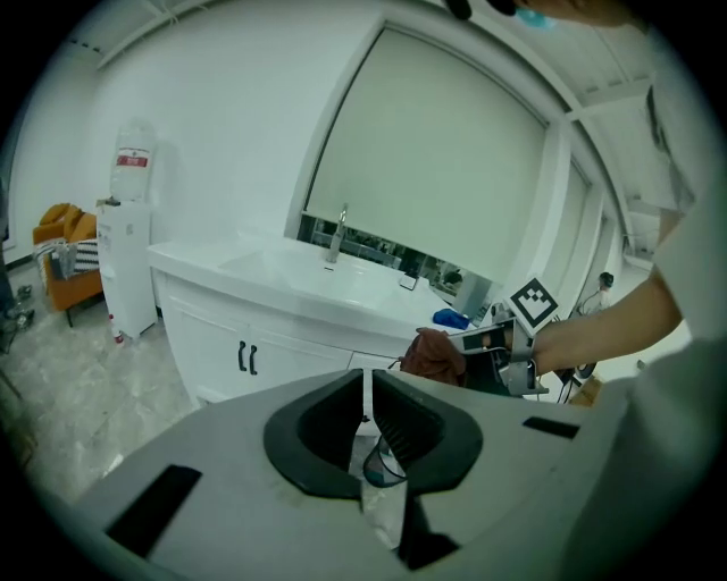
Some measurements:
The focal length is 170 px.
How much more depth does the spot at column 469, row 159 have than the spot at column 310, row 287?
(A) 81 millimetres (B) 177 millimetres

B

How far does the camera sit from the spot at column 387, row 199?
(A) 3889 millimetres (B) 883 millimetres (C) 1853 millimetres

B

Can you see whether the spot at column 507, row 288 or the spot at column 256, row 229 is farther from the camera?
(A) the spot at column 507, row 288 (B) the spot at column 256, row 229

A

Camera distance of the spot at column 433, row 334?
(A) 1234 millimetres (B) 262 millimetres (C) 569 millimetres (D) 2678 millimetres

B

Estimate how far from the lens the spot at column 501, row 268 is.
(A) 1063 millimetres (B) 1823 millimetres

A

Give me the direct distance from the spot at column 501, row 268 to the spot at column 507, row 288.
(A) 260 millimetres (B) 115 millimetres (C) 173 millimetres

C

